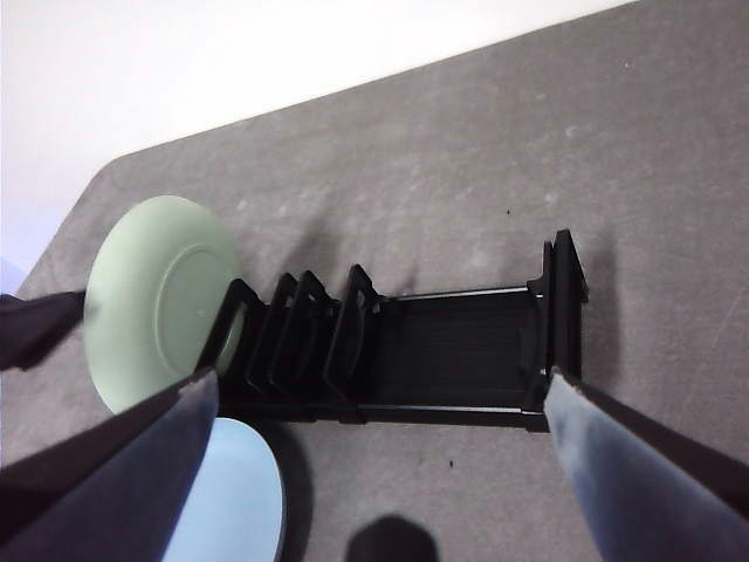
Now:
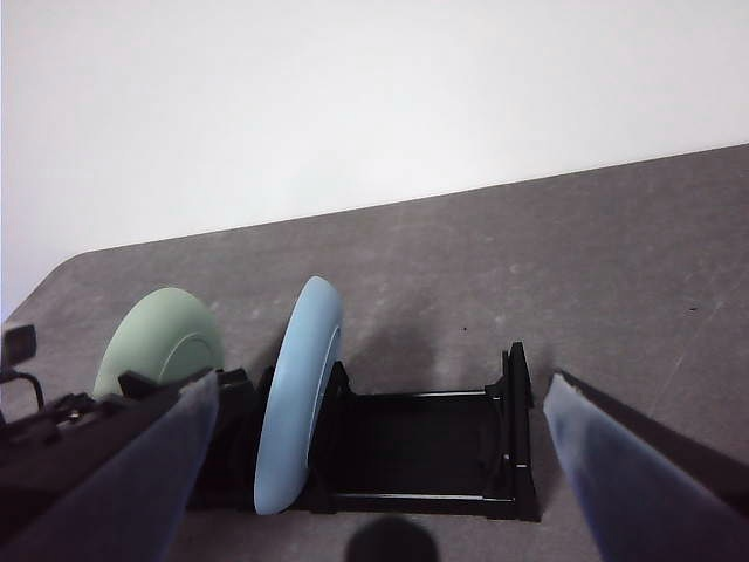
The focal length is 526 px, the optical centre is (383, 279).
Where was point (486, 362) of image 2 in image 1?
[532, 251]
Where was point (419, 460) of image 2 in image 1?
[453, 366]
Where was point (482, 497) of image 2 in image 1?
[521, 409]
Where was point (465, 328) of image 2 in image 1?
[508, 211]
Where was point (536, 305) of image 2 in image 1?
[596, 175]
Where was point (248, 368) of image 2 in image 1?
[276, 271]
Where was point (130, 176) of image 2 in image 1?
[140, 67]
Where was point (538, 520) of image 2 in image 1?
hidden
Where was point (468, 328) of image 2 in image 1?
[512, 210]
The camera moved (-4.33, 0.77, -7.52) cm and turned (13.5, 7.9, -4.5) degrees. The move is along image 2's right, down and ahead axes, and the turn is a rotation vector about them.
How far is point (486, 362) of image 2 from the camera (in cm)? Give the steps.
Same point in image 1: (532, 251)
Lens distortion: small
With the camera's turn undone = (532, 251) rotated by (-13.5, -7.9, 4.5) degrees = (455, 384)
Disparity in x = 455 - 486 = -31 px
Pixels from centre = 455 - 383 = 72 px
Depth = (focal length * move right - pixels from centre * move ahead) / disparity = (526 * (-4.33) - 72 * (-7.52)) / (-31) = (-2277.58 - (-541.44)) / (-31) = -1736.14 / (-31) = 56.0 cm
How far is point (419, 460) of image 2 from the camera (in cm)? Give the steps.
Same point in image 1: (453, 366)
Lens distortion: small
With the camera's turn undone = (453, 366) rotated by (-13.5, -7.9, 4.5) degrees = (370, 503)
Disparity in x = 370 - 419 = -49 px
Pixels from centre = 370 - 383 = -13 px
Depth = (focal length * move right - pixels from centre * move ahead) / disparity = (526 * (-4.33) - (-13) * (-7.52)) / (-49) = (-2277.58 - 97.76) / (-49) = -2375.34 / (-49) = 48.5 cm
